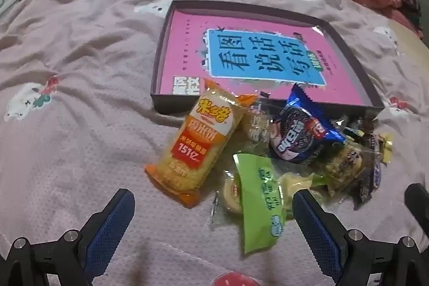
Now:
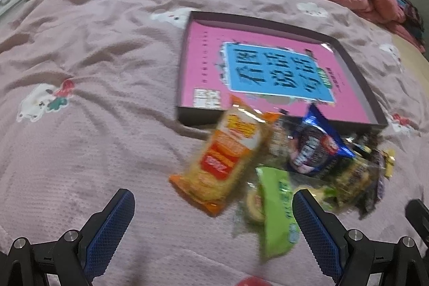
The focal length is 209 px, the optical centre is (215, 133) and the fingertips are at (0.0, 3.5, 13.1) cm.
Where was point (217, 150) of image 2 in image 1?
[188, 136]
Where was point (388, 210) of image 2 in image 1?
[386, 199]
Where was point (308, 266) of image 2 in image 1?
[295, 262]
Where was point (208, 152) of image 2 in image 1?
[179, 139]
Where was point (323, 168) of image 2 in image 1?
[309, 153]
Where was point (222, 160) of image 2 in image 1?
[194, 147]
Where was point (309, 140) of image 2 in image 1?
[294, 123]
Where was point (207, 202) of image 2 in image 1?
[180, 192]
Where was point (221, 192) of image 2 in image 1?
[195, 181]
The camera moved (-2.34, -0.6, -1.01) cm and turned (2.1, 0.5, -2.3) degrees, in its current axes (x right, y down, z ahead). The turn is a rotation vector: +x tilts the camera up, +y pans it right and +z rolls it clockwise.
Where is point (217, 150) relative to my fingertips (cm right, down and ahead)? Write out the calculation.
Match in image 1: (188, 136)
Lens distortion: small
With the camera's turn undone = (188, 136) rotated by (-2.1, -0.5, 2.3) degrees = (186, 143)
Parallax in x = 186 - 217 = -31 px
Pixels from centre = 186 - 215 = -29 px
Depth = (focal length * move right - pixels from centre * move ahead) / parallax = (209 * (-2.34) - (-29) * (-1.01)) / (-31) = (-489.06 - 29.29) / (-31) = -518.35 / (-31) = 16.7 cm
Right of the camera = (x - centre x) * depth / focal length = (217 - 215) * 16.7 / 209 = 0.2 cm
Down from the camera = (y - centre y) * depth / focal length = (150 - 133) * 16.7 / 209 = 1.4 cm
Offset = (right, down, depth) - fingertips = (0.2, 1.4, 16.7) - (0.0, 3.5, 13.1) = (0.2, -2.1, 3.6) cm
Would closing now pinch that exact spot? no
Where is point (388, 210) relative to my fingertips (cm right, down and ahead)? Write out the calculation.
Match in image 1: (386, 199)
Lens distortion: too large to triangulate
Depth by eye: about 18.4 cm
Right of the camera: about 21.9 cm
Down from the camera: about 9.7 cm
Offset = (right, down, depth) - fingertips = (21.9, 9.7, 18.4) - (0.0, 3.5, 13.1) = (21.9, 6.2, 5.3) cm
Would closing now pinch that exact spot? no
